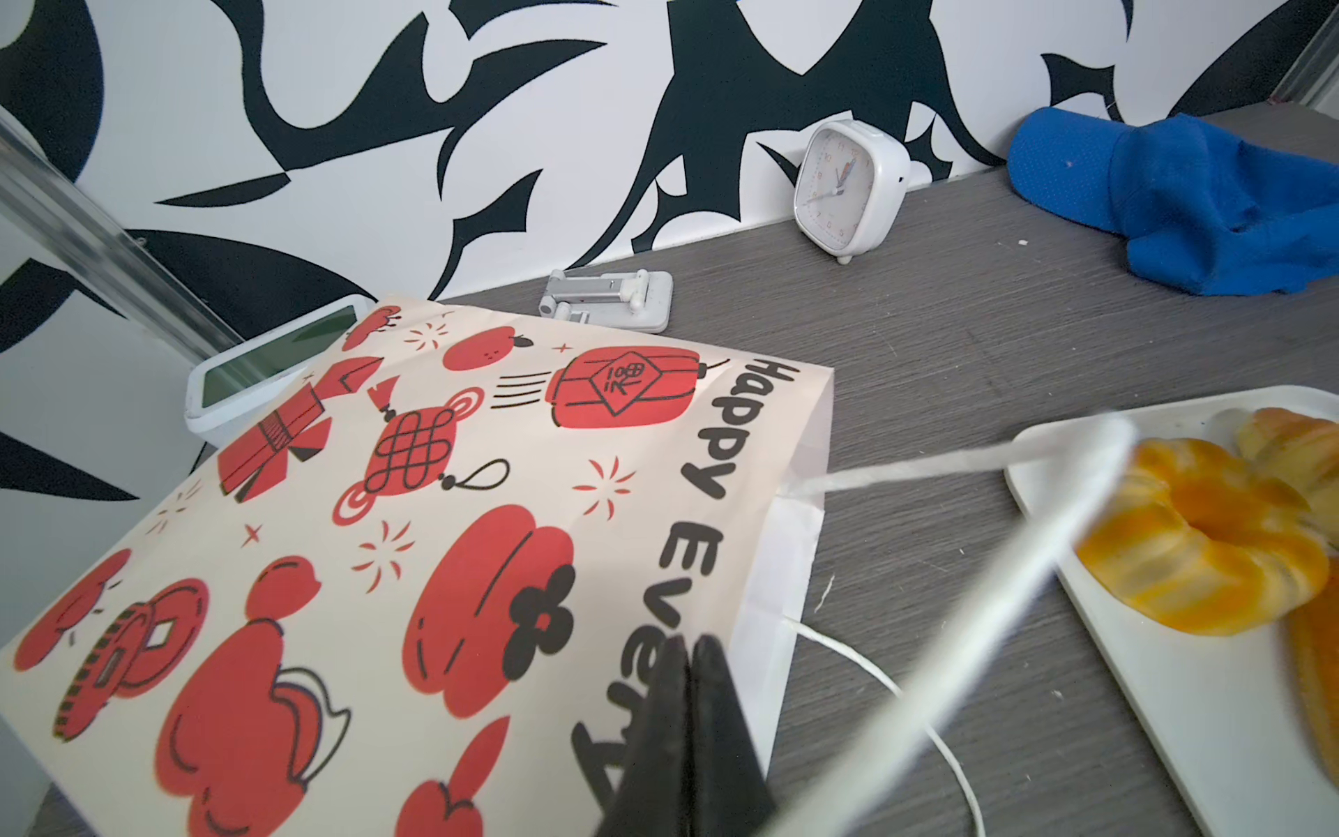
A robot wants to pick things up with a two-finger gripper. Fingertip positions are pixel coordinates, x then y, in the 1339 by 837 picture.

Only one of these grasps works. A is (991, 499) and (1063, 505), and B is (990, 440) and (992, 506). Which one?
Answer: B

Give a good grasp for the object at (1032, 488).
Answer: [[953, 416], [962, 516]]

